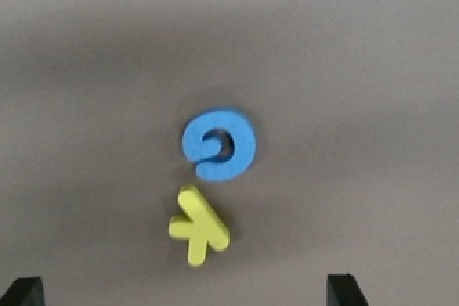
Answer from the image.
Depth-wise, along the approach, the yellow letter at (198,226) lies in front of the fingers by 75 mm.
